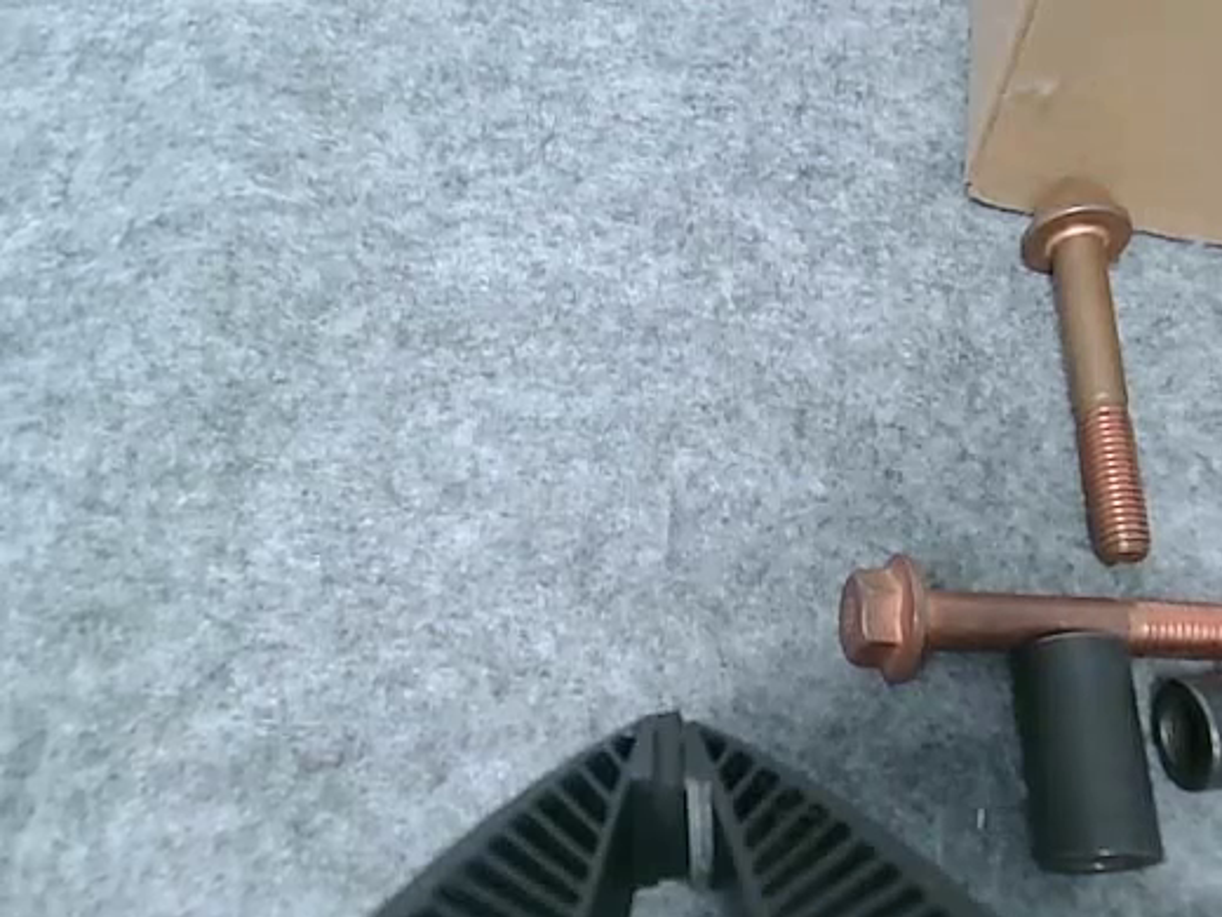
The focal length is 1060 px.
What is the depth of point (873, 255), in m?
0.214
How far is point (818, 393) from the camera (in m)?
0.198
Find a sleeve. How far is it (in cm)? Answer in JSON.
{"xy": [1086, 748], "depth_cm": 15.8}
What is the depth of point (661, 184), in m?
0.216
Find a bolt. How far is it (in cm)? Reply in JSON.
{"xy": [1058, 621], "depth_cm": 17.2}
